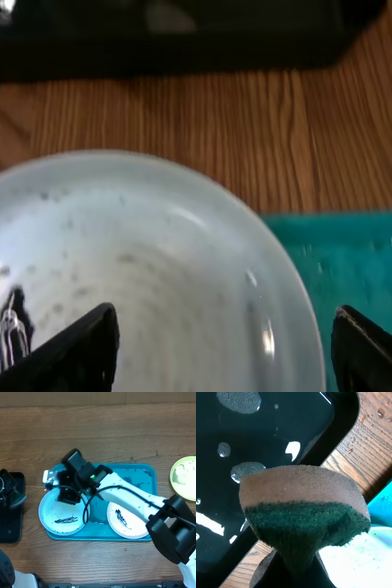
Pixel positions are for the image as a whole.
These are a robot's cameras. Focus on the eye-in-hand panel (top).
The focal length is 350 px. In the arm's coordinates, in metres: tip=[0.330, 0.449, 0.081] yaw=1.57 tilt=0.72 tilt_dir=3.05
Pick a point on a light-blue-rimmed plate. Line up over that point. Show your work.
Light-blue-rimmed plate: pixel (96, 271)
Where the gripper would land: (211, 313)
Offset right in the picture ≈ -0.056 m
Offset up in the picture ≈ 0.019 m
Picture right, in the arm's axes = (cos(yaw), sin(yaw)) = (cos(1.57), sin(1.57)) = (0.001, 1.000)
Picture up, in the arm's axes = (-sin(yaw), cos(yaw)) = (-1.000, 0.001)
Move = offset right × picture right + offset up × picture up = -0.056 × (0.001, 1.000) + 0.019 × (-1.000, 0.001) = (-0.019, -0.056) m
Goal = tip + move = (0.330, 0.449) + (-0.019, -0.056) = (0.311, 0.393) m
Length of the move = √((-0.019)² + (-0.056)²) = 0.059 m
Lined up to begin with (within 0.02 m)? 0.059 ≥ 0.02, so no
